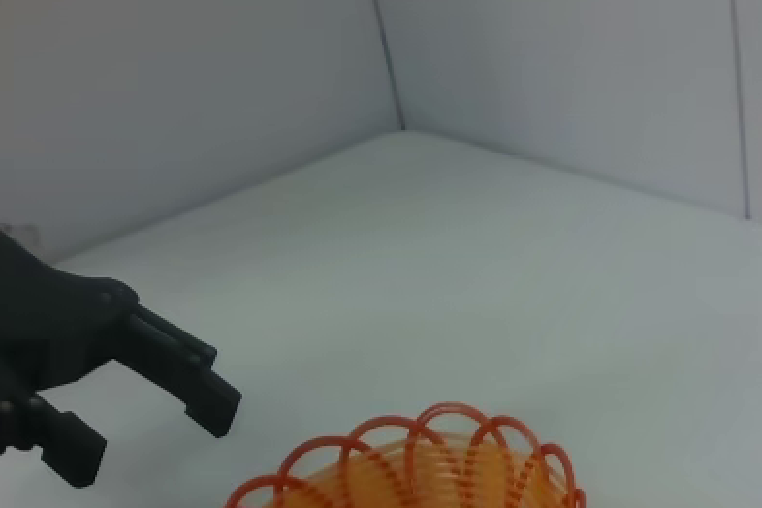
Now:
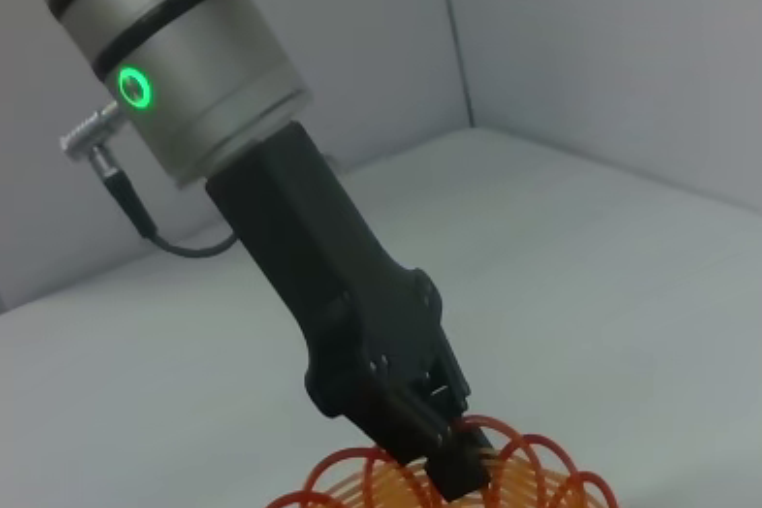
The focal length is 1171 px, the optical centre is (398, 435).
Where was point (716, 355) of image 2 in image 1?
[645, 332]
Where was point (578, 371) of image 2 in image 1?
[513, 351]
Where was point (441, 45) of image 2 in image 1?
[369, 50]
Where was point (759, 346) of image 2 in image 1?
[686, 322]
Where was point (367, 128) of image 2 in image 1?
[298, 132]
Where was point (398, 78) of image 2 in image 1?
[328, 82]
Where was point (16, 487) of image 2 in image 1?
out of view
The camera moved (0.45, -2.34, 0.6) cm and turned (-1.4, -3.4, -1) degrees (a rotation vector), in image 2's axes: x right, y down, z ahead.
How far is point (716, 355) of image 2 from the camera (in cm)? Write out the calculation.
Match in image 1: (645, 332)
Lens distortion: small
With the camera's turn undone = (645, 332) rotated by (1.4, 3.4, 1) degrees = (721, 306)
Shift in y = 306 − 355 = -49 px
Pixels from centre = 306 − 435 = -129 px
Depth = (focal length × move down − pixels from centre × move ahead) ÷ shift = (1171 × (-2.34) − (-129) × 0.6) ÷ (-49) = (-2740.14 − (-77.4)) ÷ (-49) = -2662.74 ÷ (-49) = 54.3 cm
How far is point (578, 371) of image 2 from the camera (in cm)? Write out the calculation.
Match in image 1: (513, 351)
Lens distortion: small
With the camera's turn undone = (513, 351) rotated by (1.4, 3.4, 1) degrees = (586, 324)
Shift in y = 324 − 371 = -47 px
Pixels from centre = 324 − 435 = -111 px
Depth = (focal length × move down − pixels from centre × move ahead) ÷ shift = (1171 × (-2.34) − (-111) × 0.6) ÷ (-47) = (-2740.14 − (-66.6)) ÷ (-47) = -2673.54 ÷ (-47) = 56.9 cm
